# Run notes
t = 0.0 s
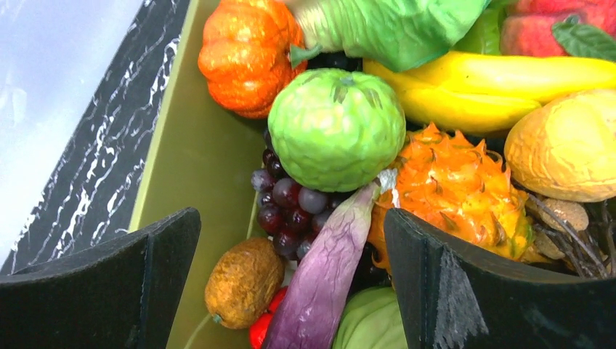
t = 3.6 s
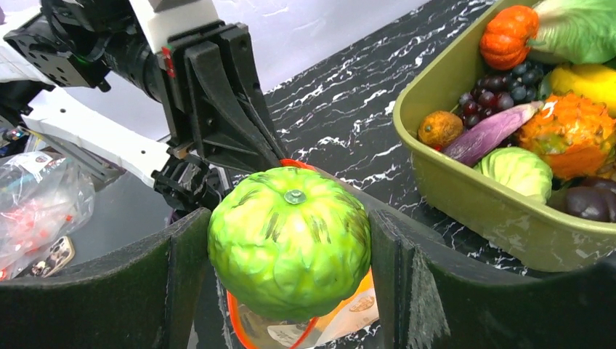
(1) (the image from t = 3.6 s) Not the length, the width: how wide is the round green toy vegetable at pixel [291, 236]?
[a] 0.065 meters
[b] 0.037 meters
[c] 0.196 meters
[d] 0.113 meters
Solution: [a] 0.065 meters
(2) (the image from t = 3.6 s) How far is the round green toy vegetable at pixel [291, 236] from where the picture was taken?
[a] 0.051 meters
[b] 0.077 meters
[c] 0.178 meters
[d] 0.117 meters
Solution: [d] 0.117 meters
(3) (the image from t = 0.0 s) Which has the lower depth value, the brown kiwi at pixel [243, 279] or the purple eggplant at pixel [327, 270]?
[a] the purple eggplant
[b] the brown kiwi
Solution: [a] the purple eggplant
